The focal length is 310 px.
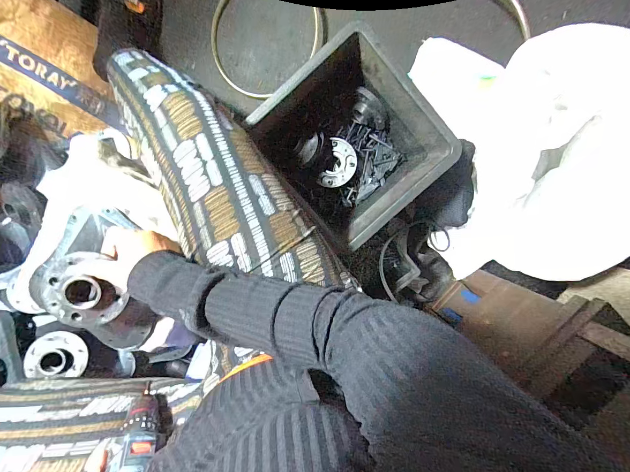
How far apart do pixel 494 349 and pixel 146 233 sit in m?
0.563

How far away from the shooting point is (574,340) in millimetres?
450

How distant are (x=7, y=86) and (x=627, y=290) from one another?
4.440 ft

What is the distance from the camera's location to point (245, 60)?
0.688 metres

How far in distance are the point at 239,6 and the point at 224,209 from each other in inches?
22.03

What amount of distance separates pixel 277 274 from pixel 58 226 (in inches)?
13.85

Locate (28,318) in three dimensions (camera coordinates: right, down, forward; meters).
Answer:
(-0.562, 0.162, 0.607)

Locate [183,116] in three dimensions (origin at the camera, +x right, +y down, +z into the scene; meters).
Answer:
(-0.146, -0.132, 0.343)

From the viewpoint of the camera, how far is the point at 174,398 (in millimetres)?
449

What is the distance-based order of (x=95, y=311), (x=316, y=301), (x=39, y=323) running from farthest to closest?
(x=39, y=323) → (x=95, y=311) → (x=316, y=301)

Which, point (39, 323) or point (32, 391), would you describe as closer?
point (32, 391)

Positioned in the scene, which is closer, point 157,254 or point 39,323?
point 157,254

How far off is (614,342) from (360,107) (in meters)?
0.522

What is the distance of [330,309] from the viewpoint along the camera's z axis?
0.299 m

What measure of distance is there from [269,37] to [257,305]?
2.033 feet

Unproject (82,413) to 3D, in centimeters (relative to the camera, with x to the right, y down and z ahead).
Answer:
(-31.2, 23.9, 41.6)

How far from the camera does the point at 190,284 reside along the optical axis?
0.339 meters

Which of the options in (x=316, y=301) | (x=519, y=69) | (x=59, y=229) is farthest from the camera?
(x=519, y=69)

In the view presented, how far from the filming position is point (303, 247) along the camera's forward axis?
38.1 cm

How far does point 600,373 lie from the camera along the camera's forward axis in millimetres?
393

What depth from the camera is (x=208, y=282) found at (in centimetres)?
33.7

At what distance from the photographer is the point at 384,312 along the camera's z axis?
26.7cm

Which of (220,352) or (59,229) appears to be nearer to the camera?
(220,352)
